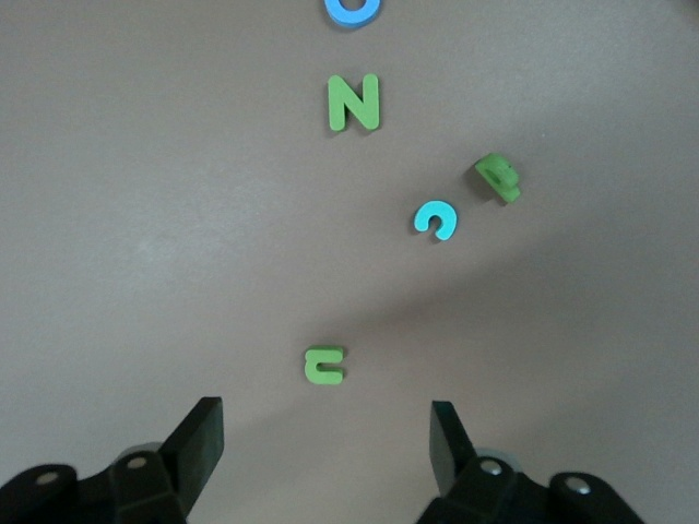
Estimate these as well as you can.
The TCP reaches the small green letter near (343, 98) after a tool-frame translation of 0.2 in right, 6.0 in up and 3.9 in forward.
